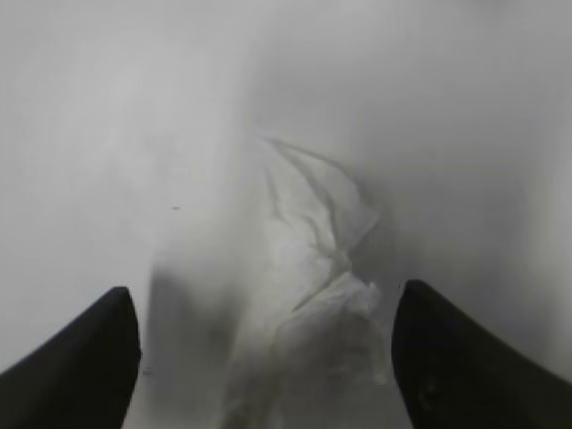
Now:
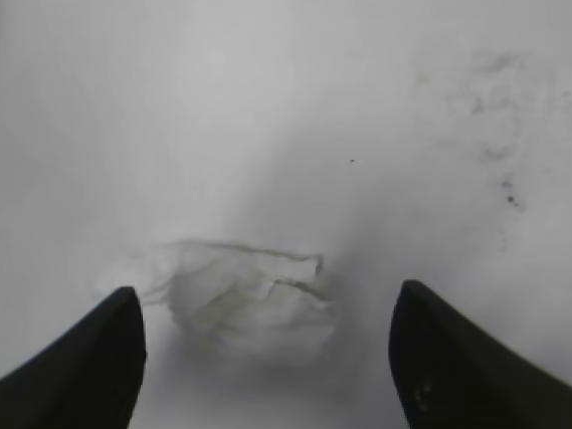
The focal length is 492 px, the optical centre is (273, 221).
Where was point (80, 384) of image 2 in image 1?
on the gripper
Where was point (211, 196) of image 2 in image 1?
out of view
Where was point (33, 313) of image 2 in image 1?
out of view
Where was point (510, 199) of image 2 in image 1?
out of view
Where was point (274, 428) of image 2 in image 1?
out of view
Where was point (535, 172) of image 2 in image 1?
out of view
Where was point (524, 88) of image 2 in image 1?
out of view
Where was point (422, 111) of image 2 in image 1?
out of view
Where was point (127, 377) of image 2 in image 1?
on the gripper
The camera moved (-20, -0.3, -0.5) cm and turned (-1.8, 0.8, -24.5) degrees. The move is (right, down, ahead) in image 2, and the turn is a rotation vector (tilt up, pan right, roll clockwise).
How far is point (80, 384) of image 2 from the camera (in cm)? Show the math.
In image 1: it moves with the camera, so can't triangulate
Estimated depth ≈ 8.5 cm
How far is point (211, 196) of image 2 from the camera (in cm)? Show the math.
In image 1: out of view, so can't triangulate
Estimated depth ≈ 15.3 cm
